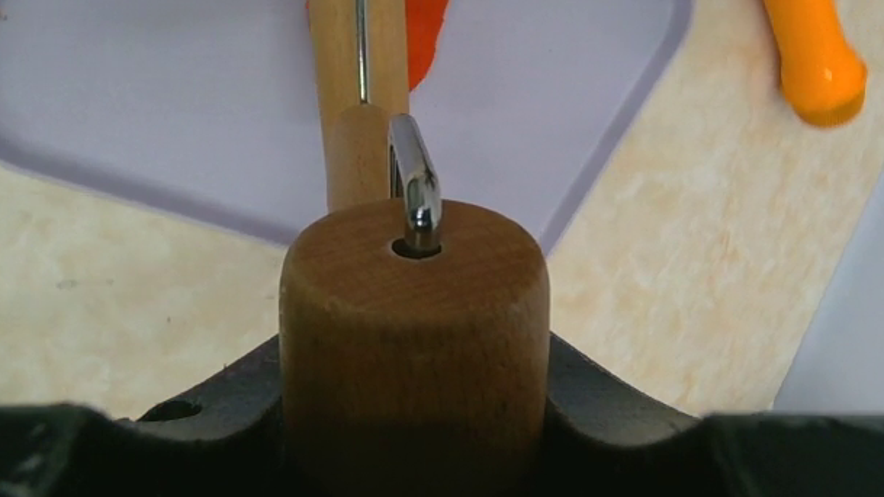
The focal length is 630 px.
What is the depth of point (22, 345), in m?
0.286
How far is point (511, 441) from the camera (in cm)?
7.6
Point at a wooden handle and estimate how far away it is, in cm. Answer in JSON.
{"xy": [412, 336], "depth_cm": 7.1}
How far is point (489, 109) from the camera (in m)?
0.336
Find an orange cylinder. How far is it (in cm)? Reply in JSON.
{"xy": [823, 71], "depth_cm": 39.2}
